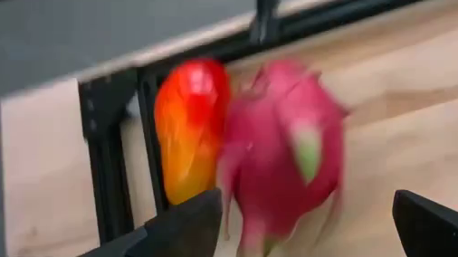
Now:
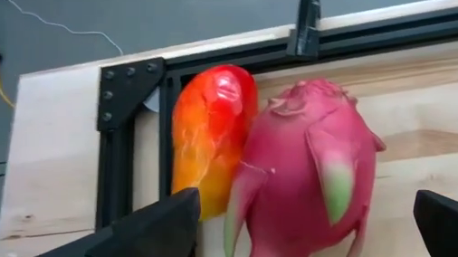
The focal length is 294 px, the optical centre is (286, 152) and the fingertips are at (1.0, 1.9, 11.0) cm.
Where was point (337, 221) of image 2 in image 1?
[311, 180]
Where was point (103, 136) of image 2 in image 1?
[91, 144]
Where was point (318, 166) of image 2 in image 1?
[287, 137]
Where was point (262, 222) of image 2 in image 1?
[248, 195]
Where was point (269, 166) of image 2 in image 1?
[245, 144]
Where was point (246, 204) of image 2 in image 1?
[231, 182]
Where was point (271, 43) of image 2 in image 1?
[235, 34]
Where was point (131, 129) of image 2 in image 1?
[117, 134]
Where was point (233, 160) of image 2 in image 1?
[214, 146]
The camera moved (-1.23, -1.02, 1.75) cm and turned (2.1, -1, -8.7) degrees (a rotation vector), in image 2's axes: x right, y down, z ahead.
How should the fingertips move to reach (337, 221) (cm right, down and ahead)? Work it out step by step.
Match in image 1: (311, 180)
Lens distortion: small
With the camera's turn undone = (311, 180) rotated by (-2.1, 1, 8.7) degrees = (311, 195)
Parallax in x = 311 - 337 = -26 px
Pixels from centre = 311 - 286 = 25 px
Depth = (focal length * move right - pixels from centre * move ahead) / parallax = (294 * (-1.23) - 25 * 1.75) / (-26) = (-361.62 - 43.75) / (-26) = -405.37 / (-26) = 15.6 cm
Right of the camera = (x - centre x) * depth / focal length = (337 - 286) * 15.6 / 294 = 2.7 cm
Down from the camera = (y - centre y) * depth / focal length = (221 - 152) * 15.6 / 294 = 3.7 cm
From the fingertips = (right, down, depth) - fingertips = (2.7, 3.7, 15.6) - (1.0, 1.9, 11.0) = (1.7, 1.8, 4.6) cm
If I closed now, would that point be between the fingertips? no
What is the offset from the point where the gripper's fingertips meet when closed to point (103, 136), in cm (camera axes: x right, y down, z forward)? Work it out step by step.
Match in image 1: (91, 144)
Lens distortion: small
With the camera's turn undone = (91, 144) rotated by (-2.1, 1, 8.7) degrees = (101, 126)
Parallax in y = 126 - 136 = -10 px
Pixels from centre = 126 - 152 = -26 px
Depth = (focal length * move down - pixels from centre * move ahead) / parallax = (294 * (-1.02) - (-26) * 1.75) / (-10) = (-299.88 - (-45.5)) / (-10) = -254.38 / (-10) = 25.4 cm
Right of the camera ≈ -16.0 cm
Down from the camera ≈ -1.4 cm
From the fingertips = (right, down, depth) - fingertips = (-16.0, -1.4, 25.4) - (1.0, 1.9, 11.0) = (-17.0, -3.3, 14.4) cm
If I closed now, would that point be between the fingertips? no
